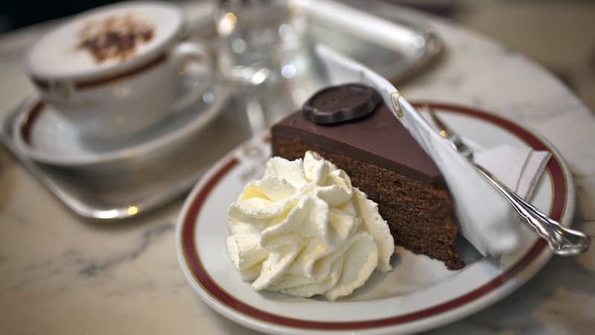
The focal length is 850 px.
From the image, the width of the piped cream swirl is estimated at 7.9 cm.
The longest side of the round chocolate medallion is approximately 4.2 cm.
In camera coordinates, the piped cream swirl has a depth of 39.7 cm.
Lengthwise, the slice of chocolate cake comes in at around 11.3 cm.
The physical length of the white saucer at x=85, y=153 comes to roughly 14.0 cm.
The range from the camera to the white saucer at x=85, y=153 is 56.4 cm.
